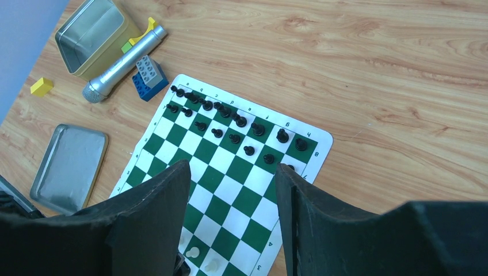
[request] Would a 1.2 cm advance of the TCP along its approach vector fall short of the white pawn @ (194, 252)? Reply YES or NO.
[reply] YES.
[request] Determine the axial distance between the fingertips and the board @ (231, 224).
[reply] 5.9 cm.
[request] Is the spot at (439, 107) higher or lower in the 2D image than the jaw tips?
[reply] Higher.
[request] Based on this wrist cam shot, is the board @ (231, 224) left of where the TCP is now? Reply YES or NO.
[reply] YES.
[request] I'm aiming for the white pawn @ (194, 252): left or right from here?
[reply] Left.
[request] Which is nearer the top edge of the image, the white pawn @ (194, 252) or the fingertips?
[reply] The fingertips.
